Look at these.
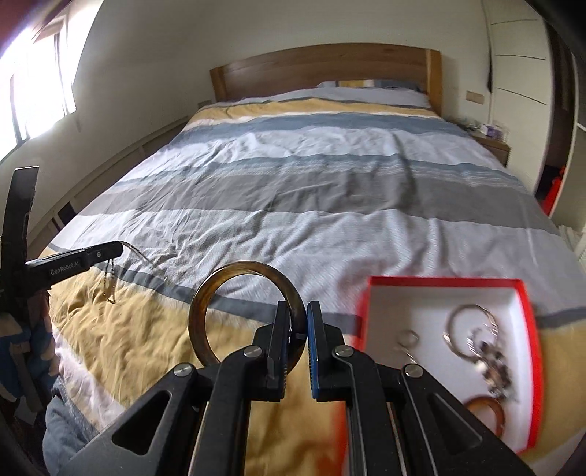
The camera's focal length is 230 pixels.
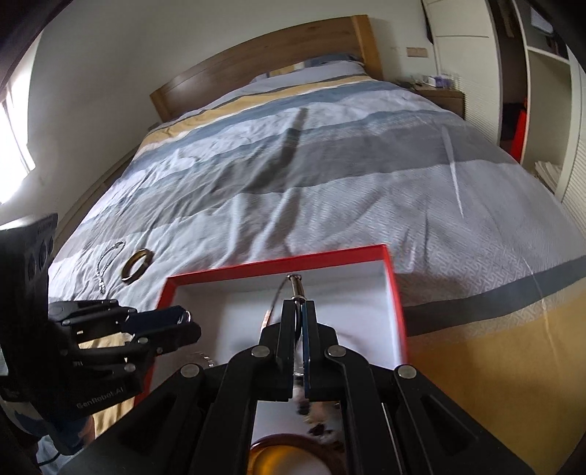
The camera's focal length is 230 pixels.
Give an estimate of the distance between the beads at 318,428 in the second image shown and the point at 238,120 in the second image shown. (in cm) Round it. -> Approximately 100 cm.
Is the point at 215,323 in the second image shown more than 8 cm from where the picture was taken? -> Yes.
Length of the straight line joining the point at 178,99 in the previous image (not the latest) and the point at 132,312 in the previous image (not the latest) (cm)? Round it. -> Looks like 227 cm.
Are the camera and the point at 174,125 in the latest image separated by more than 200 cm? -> No.
